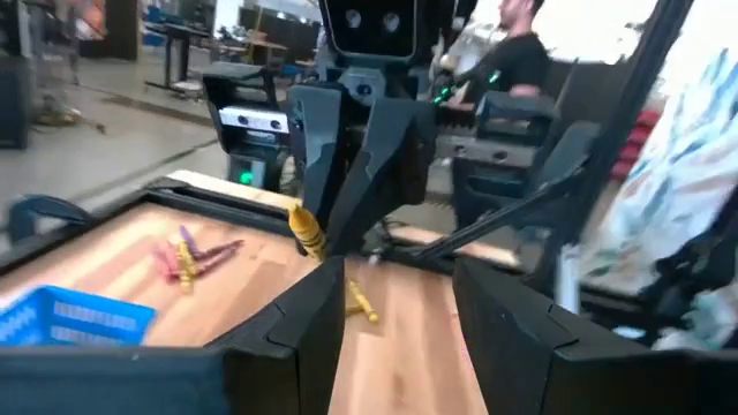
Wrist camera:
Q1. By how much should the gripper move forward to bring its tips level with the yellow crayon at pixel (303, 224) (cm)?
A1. 1.8 centimetres

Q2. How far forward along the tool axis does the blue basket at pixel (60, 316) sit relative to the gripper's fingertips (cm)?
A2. 19.5 centimetres

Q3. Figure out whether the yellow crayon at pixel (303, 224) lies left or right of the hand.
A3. Left

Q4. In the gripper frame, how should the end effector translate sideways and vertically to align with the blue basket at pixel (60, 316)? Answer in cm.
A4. Left by 30.3 centimetres / down by 15.7 centimetres

